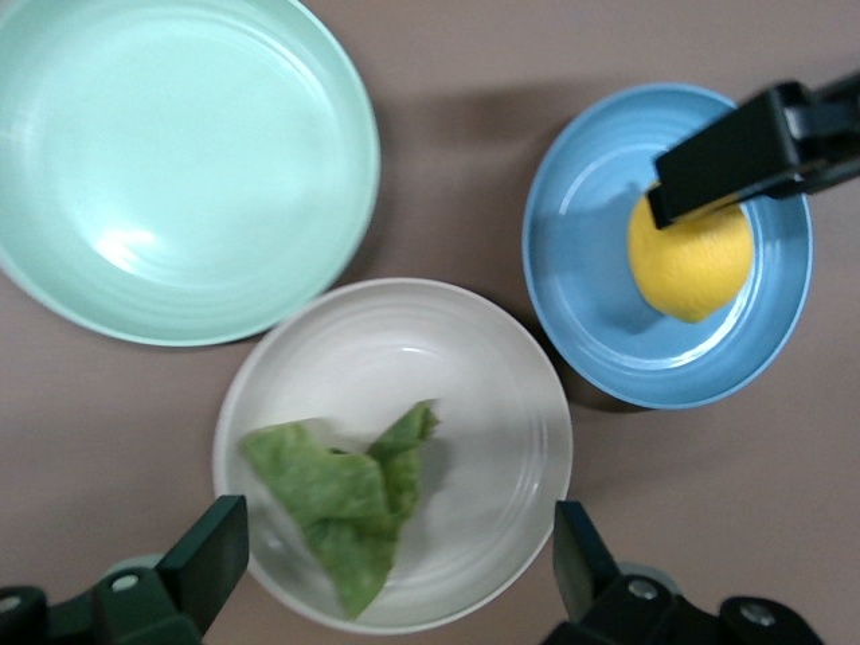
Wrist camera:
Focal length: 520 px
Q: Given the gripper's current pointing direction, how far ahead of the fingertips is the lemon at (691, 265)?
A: Along where the gripper points, the separation between its tips and the lemon at (691, 265) is 10.6 centimetres.
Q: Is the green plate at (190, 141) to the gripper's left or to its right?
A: Aligning the TCP with the green plate at (190, 141) requires a shift to the left.
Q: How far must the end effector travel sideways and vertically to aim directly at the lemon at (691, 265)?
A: The sideways and vertical offset from the gripper's axis to the lemon at (691, 265) is 14.0 centimetres right and 8.5 centimetres up.
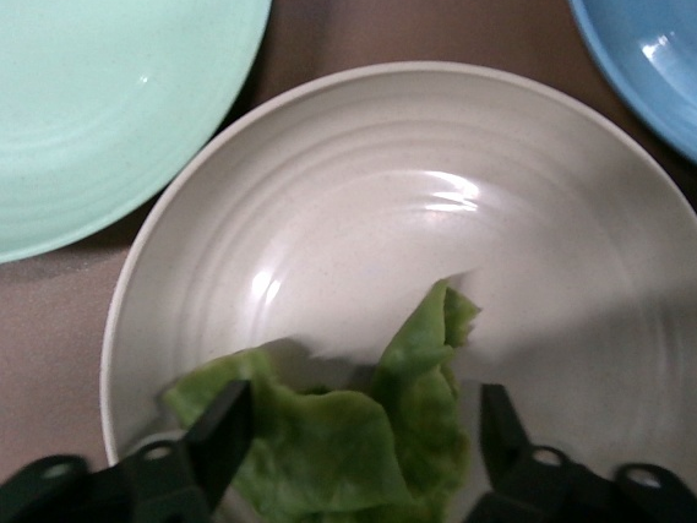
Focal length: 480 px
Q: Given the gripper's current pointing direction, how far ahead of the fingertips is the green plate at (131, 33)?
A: Along where the gripper points, the separation between its tips and the green plate at (131, 33) is 0.7 centimetres.
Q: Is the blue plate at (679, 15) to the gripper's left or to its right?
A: Aligning the TCP with the blue plate at (679, 15) requires a shift to the right.
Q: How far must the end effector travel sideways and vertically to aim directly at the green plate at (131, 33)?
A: The sideways and vertical offset from the gripper's axis to the green plate at (131, 33) is 8.0 centimetres left and 13.1 centimetres up.
